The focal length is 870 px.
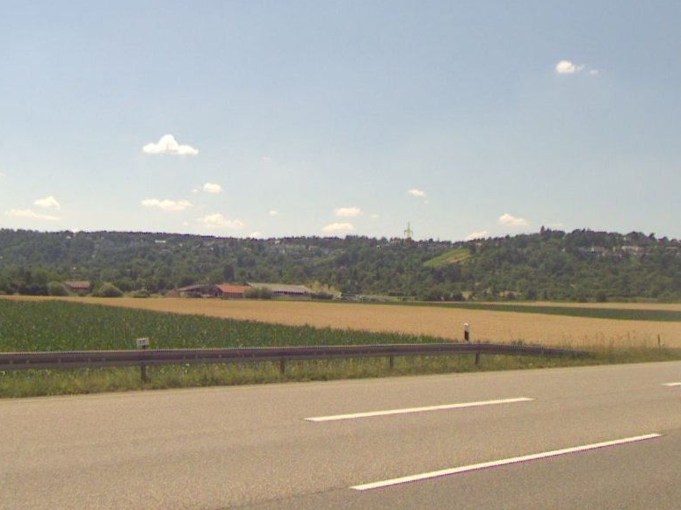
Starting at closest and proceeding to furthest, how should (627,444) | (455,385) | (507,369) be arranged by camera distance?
(627,444) → (455,385) → (507,369)

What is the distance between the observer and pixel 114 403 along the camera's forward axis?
14018mm

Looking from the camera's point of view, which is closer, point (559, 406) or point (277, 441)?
point (277, 441)

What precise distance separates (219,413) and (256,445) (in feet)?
10.4

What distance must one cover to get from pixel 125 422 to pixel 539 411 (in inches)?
263

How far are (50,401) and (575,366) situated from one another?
17.6 meters

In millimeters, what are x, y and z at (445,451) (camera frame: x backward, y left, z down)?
(-9779, -1143, 2103)

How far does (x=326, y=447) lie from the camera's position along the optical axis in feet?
32.0

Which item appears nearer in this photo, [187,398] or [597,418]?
[597,418]

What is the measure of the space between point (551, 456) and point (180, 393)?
8077 millimetres

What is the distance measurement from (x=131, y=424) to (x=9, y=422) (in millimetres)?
1649

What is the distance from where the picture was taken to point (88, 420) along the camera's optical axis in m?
11.6

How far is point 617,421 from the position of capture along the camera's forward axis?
13213 mm

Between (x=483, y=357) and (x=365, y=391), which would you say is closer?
(x=365, y=391)

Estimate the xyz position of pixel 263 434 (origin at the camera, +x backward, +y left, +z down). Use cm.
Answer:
(-1074, 98, 216)

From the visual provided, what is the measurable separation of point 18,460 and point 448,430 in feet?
18.5

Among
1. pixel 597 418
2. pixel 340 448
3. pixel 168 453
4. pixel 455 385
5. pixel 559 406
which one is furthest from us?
pixel 455 385

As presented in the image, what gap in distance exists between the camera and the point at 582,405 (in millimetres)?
15331

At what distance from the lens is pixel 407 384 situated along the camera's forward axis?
755 inches

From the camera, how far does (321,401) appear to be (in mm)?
14957

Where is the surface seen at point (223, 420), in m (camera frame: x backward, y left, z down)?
(-12.11, 1.66, 2.24)

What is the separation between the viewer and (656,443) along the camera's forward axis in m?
10.9

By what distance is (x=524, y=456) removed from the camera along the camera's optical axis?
9.59 m
